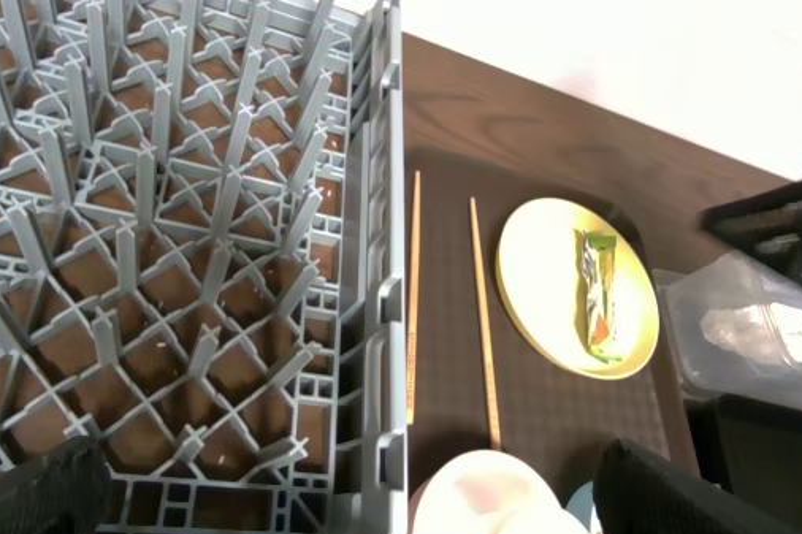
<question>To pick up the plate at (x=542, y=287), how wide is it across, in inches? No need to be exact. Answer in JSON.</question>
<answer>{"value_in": 7}</answer>
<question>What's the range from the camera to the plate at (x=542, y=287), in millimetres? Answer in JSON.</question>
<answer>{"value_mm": 489}</answer>
